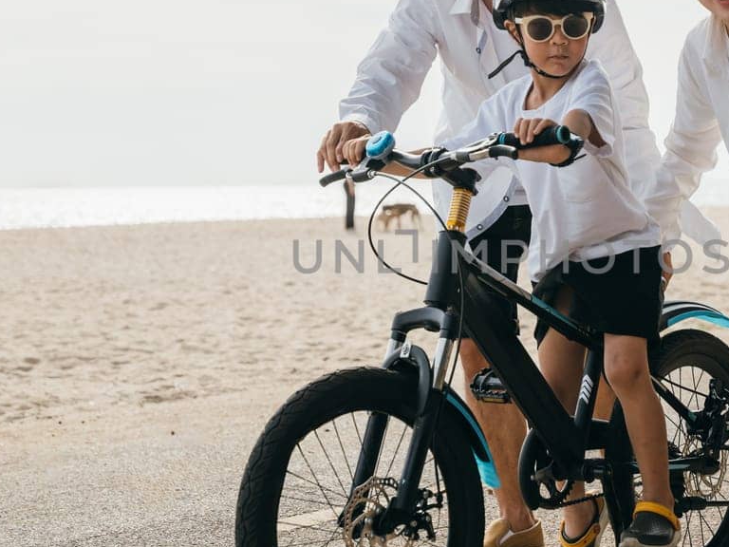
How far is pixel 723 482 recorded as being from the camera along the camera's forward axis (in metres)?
4.28

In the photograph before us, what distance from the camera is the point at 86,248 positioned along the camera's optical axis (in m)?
26.9

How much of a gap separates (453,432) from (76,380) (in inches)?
284

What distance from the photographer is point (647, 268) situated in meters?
3.80

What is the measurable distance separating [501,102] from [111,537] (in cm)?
233

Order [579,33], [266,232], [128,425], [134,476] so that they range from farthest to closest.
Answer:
[266,232] → [128,425] → [134,476] → [579,33]

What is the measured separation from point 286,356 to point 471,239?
696 cm

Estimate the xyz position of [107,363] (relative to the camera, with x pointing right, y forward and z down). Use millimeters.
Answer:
(-2134, 11133, 750)

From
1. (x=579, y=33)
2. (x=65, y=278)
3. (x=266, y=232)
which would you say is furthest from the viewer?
(x=266, y=232)

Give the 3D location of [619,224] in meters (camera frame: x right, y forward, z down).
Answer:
(0.75, 3.73, -0.14)

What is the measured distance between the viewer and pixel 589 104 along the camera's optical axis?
3.52 meters

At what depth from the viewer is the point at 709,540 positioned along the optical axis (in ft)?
13.8

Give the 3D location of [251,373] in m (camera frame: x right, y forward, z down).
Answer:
(-0.88, 10.28, 0.78)

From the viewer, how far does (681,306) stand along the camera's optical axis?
4254 mm

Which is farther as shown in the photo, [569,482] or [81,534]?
[81,534]

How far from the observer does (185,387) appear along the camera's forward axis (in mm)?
9601

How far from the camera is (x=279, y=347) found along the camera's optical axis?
465 inches

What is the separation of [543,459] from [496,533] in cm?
77

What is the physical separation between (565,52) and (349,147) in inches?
26.9

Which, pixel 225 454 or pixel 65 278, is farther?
pixel 65 278

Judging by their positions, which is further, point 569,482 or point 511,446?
point 511,446

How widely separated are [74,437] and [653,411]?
433 centimetres

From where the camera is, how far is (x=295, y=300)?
1586 cm
